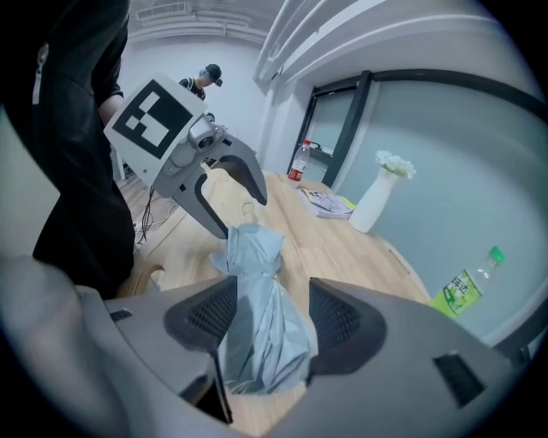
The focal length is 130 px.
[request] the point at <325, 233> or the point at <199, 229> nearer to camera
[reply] the point at <199, 229>
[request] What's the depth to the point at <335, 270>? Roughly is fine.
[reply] 26 centimetres
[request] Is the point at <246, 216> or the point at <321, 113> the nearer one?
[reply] the point at <246, 216>
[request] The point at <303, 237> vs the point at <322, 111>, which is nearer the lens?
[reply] the point at <303, 237>
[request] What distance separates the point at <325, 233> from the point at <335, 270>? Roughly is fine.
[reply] 13 centimetres
